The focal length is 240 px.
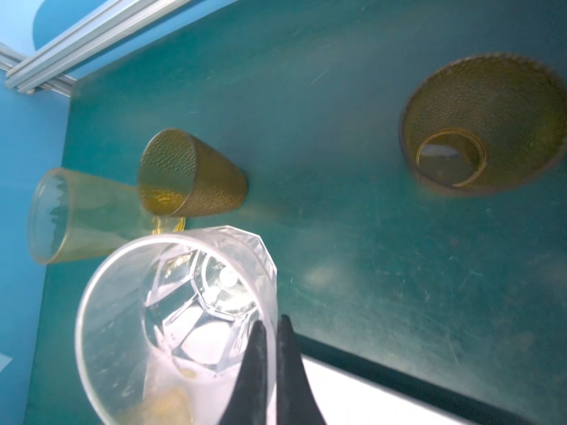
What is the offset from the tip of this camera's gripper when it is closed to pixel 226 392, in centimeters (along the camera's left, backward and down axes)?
(1.7, -1.5, 3.3)

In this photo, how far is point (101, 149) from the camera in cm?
42.1

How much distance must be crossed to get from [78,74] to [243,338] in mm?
654

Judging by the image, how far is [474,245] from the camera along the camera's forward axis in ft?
0.650

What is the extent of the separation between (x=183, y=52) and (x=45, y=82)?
0.369 m

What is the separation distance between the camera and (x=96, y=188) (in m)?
0.216

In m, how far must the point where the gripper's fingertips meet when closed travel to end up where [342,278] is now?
0.152

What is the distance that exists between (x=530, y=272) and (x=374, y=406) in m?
0.150

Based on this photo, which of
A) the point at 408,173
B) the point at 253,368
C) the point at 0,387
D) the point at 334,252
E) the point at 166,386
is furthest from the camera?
the point at 0,387

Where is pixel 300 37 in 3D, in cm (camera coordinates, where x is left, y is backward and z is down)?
(-1.9, -27.0, -19.2)

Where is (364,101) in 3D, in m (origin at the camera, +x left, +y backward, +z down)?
(-0.079, -0.237, -0.103)

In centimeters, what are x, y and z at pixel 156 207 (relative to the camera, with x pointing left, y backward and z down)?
(12.0, -21.6, -0.5)

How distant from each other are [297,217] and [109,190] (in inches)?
7.73

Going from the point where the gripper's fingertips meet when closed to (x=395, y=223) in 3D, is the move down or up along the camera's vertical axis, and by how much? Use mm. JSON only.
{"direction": "up", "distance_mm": 36}

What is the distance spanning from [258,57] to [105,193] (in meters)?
0.232

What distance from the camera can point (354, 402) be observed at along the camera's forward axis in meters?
0.222

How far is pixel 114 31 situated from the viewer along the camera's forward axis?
1.002ft

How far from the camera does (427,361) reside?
8.10 inches

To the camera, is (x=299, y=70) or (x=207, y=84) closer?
(x=299, y=70)

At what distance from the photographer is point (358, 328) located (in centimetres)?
22.7

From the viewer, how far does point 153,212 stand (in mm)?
208

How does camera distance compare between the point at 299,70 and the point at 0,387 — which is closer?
the point at 299,70

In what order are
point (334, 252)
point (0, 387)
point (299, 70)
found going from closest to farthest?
point (334, 252) < point (299, 70) < point (0, 387)

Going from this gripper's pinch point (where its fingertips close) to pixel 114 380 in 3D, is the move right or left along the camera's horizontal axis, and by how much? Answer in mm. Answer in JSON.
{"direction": "left", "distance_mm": 66}

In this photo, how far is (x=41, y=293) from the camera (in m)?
0.473

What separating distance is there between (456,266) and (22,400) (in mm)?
796

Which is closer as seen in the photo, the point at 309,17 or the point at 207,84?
the point at 309,17
